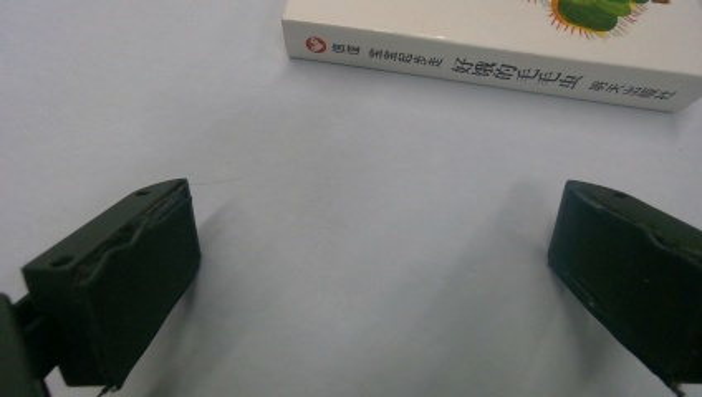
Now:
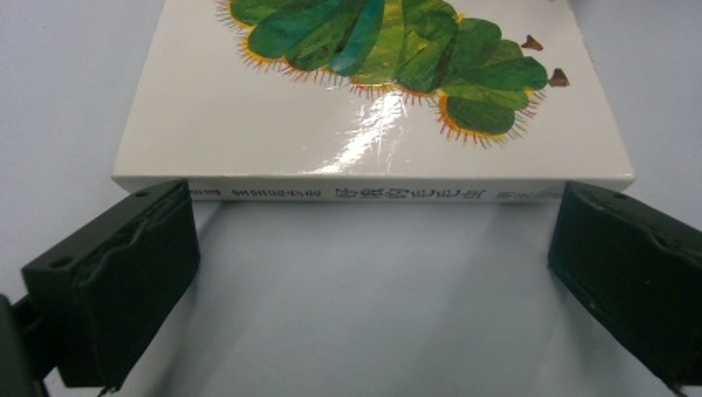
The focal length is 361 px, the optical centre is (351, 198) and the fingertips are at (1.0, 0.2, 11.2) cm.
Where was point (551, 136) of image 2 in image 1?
[648, 37]
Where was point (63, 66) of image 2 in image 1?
out of view
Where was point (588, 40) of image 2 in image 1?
out of view
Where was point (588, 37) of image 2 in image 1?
out of view
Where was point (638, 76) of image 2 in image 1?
out of view
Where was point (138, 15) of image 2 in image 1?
out of view
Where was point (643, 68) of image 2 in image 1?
out of view
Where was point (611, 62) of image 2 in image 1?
out of view
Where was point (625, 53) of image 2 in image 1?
out of view
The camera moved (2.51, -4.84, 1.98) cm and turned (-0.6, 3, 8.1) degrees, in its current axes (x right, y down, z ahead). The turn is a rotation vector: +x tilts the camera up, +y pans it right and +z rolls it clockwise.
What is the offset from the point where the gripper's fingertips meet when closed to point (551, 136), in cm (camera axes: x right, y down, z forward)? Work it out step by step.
Match in image 1: (648, 37)
Lens distortion: small
With the camera's turn undone = (648, 37) rotated by (0.6, -3, -8.1) degrees = (594, 1)
Shift in y = 1 - 136 = -135 px
Pixels from centre = 1 - 198 = -197 px
Depth = (focal length · move down - pixels from centre · move ahead) / shift = (361 · (-4.84) - (-197) · 1.98) / (-135) = (-1747.24 - (-390.06)) / (-135) = -1357.18 / (-135) = 10.1 cm
Right of the camera = (x - centre x) · depth / focal length = (551 - 351) · 10.1 / 361 = 5.6 cm
Down from the camera = (y - centre y) · depth / focal length = (136 - 198) · 10.1 / 361 = -1.7 cm
From the fingertips = (right, down, depth) - fingertips = (5.6, -1.7, 10.1) - (1.0, 0.2, 11.2) = (4.6, -1.9, -1.1) cm
Between the fingers? no
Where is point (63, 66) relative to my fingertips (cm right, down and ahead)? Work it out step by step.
Match in image 1: out of view, so can't triangulate
Depth by eye ≈ 12.0 cm
Right of the camera = (x - centre x) · depth / focal length = (63 - 351) · 12.0 / 361 = -9.6 cm
Down from the camera = (y - centre y) · depth / focal length = (66 - 198) · 12.0 / 361 = -4.4 cm
From the fingertips = (right, down, depth) - fingertips = (-9.6, -4.4, 12.0) - (1.0, 0.2, 11.2) = (-10.6, -4.6, 0.8) cm
Between the fingers? no
